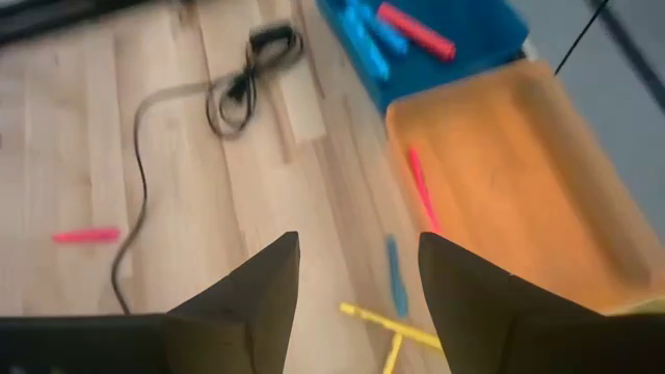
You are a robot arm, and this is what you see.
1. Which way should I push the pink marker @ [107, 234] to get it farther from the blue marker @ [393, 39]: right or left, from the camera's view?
left
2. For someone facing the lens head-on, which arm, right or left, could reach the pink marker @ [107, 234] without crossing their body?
right
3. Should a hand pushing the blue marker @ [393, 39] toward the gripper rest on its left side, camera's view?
no
